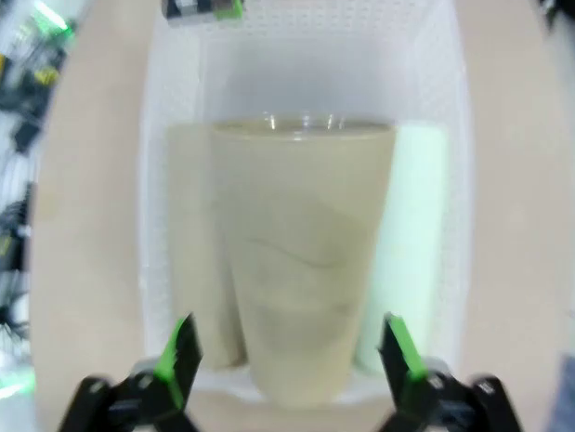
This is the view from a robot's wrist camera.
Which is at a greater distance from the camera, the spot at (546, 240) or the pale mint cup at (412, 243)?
the spot at (546, 240)
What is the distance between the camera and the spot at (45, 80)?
45.8 cm
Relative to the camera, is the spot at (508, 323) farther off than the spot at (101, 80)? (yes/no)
no
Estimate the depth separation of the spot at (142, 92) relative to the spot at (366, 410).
4.3 cm
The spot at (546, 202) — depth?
26.7 cm
